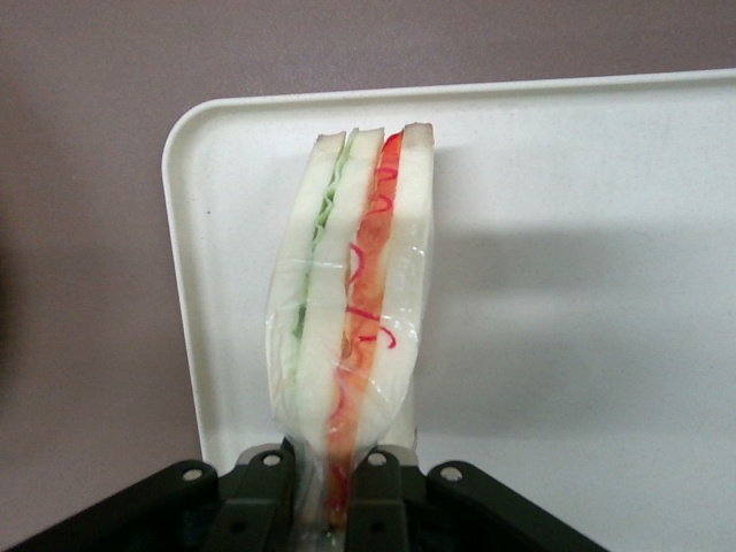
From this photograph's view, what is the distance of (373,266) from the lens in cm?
13.7

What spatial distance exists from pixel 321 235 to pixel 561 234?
12.6cm

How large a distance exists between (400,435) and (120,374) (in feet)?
0.657

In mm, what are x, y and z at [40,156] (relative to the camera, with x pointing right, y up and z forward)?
(-177, 67, 238)

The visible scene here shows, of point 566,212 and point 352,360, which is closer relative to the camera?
point 352,360

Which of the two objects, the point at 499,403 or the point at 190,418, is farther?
the point at 190,418

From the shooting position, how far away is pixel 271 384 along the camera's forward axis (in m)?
0.132

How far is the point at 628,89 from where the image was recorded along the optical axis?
193mm

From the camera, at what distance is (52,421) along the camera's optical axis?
0.912 ft

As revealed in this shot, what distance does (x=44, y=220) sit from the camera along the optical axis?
0.246 meters

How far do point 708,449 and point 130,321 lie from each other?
31.9 cm

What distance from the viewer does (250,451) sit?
0.125m

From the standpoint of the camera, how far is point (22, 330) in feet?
0.867

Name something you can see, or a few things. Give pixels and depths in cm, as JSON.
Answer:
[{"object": "plastic-wrapped sandwich", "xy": [350, 299], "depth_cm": 13.4}, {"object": "tray", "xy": [575, 263], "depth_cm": 21.4}]

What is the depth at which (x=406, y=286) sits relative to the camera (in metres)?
0.137

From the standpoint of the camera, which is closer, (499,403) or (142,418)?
(499,403)

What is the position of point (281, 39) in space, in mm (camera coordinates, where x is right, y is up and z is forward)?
(-42, 114, 209)

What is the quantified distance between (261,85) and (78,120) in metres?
0.101
